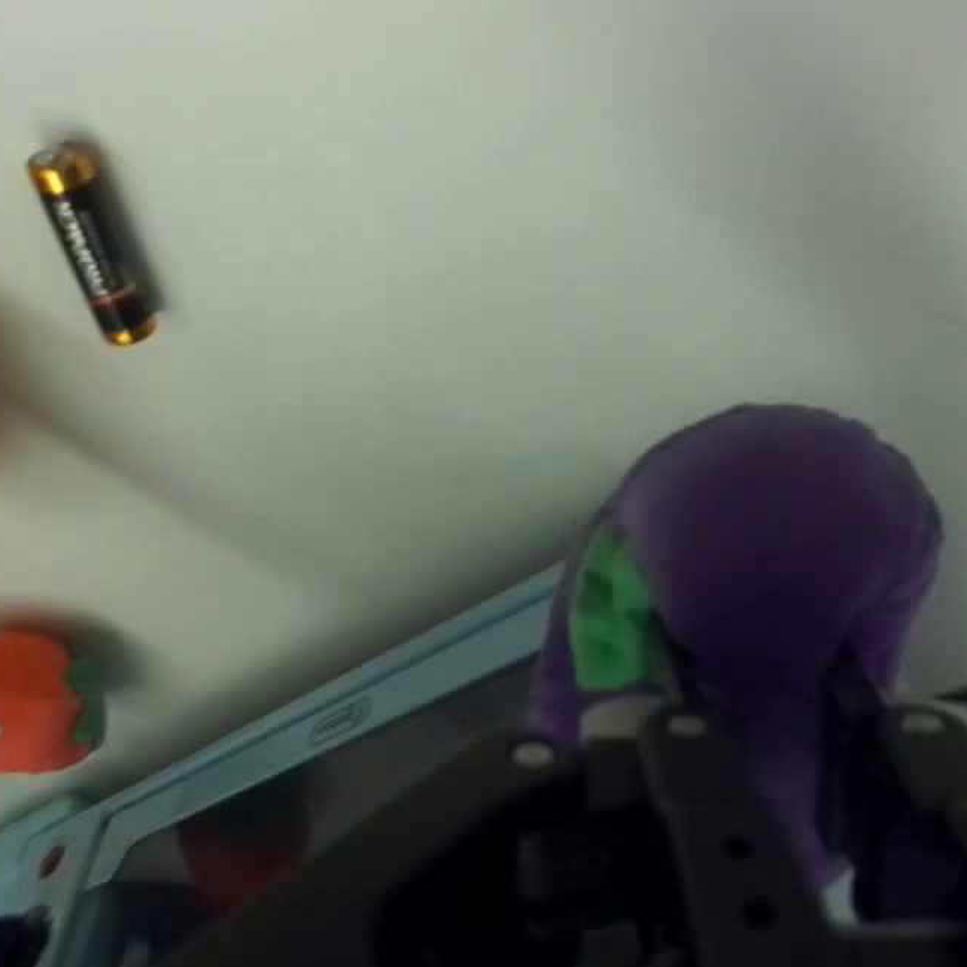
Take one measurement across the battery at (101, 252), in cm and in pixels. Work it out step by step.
True span ≈ 4.9 cm
Edge pixels: (56, 147), (139, 341)
Span in the image = √((139 - 56)² + (341 - 147)²) = 211 px
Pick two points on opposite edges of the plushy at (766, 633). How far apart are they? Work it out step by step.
True span ≈ 5.6 cm
Edge pixels: (565, 570), (897, 675)
Span in the image = √((897 - 565)² + (675 - 570)²) = 348 px
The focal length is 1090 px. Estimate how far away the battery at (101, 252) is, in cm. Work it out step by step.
Depth = focal length · true span / span in the image = 1090 · 4.9 / 211 = 25.3 cm
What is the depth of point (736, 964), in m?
0.082
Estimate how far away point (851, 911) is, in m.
0.131
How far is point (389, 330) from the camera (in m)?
0.287
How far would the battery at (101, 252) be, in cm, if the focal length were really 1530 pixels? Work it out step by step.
Depth = focal length · true span / span in the image = 1530 · 4.9 / 211 = 35.5 cm
